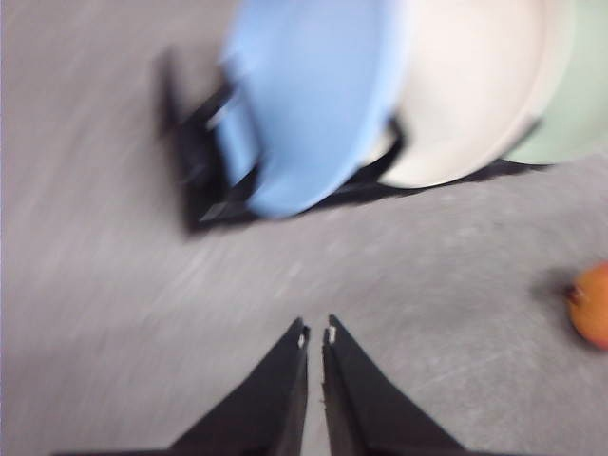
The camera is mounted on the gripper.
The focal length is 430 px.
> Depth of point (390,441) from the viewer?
Around 71 mm.
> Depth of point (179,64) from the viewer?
Around 461 mm.
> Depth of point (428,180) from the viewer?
Around 357 mm.
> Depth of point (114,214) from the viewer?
Around 349 mm.
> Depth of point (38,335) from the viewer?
Around 289 mm.
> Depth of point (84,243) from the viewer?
Around 330 mm.
